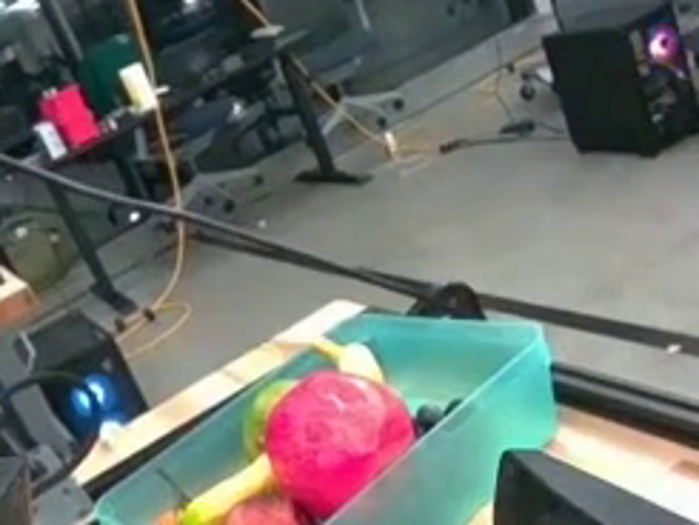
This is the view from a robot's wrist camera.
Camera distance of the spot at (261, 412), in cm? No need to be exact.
About 61 centimetres from the camera.
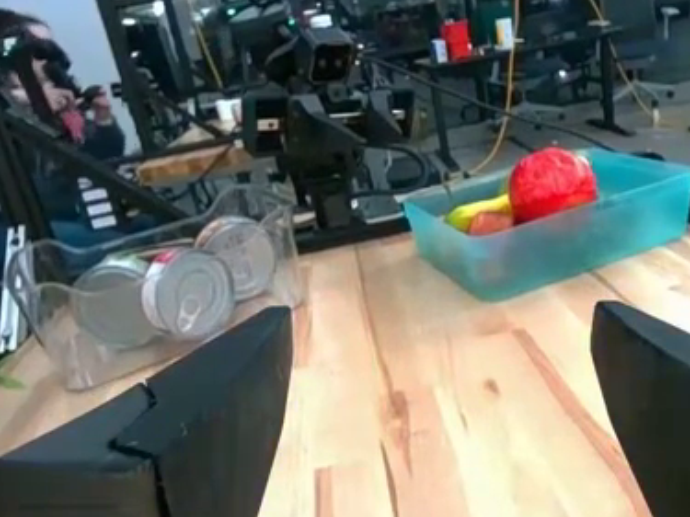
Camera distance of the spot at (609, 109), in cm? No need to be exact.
About 456 centimetres from the camera.
